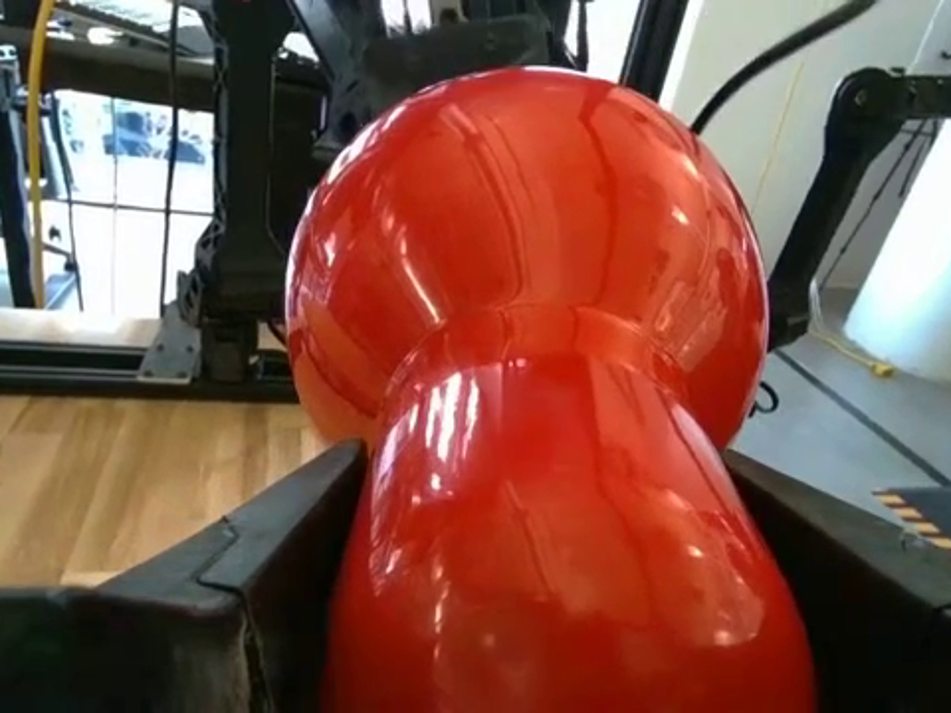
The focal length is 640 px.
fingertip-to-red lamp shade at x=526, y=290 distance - 3.2 cm
